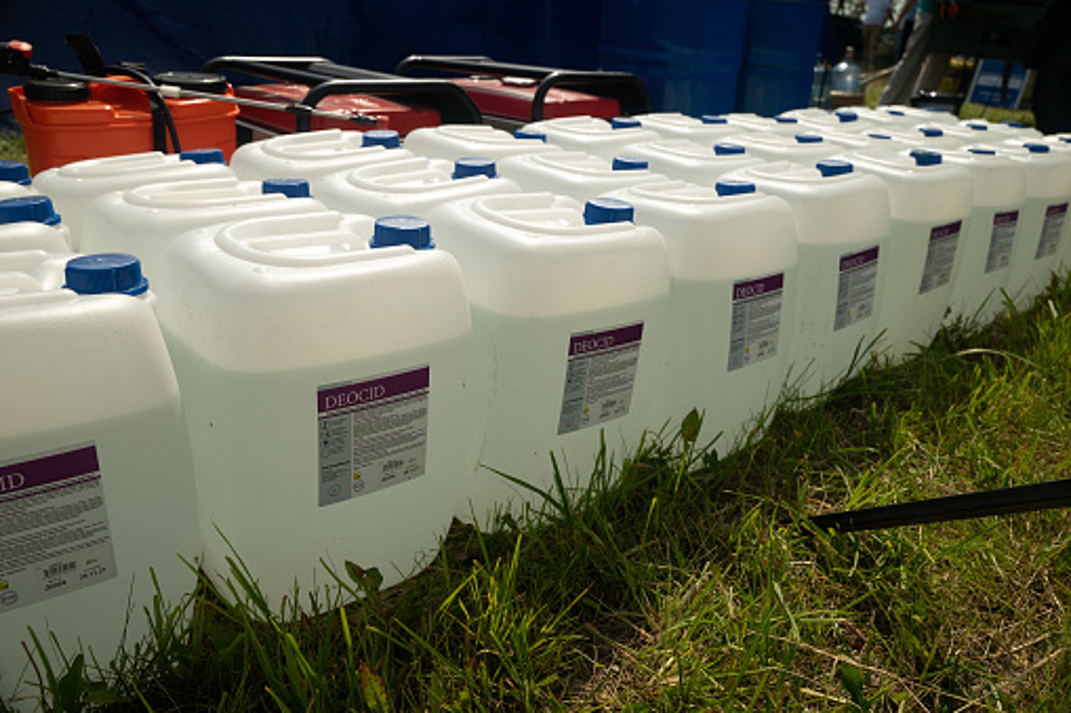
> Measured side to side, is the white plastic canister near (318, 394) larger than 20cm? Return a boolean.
True
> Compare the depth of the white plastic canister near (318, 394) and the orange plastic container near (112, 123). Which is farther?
The orange plastic container.
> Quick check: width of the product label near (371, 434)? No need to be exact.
Around 13cm.
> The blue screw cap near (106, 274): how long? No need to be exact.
Around 8cm.
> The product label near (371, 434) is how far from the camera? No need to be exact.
Around 121cm.
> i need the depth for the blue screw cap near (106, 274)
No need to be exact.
Around 112cm.
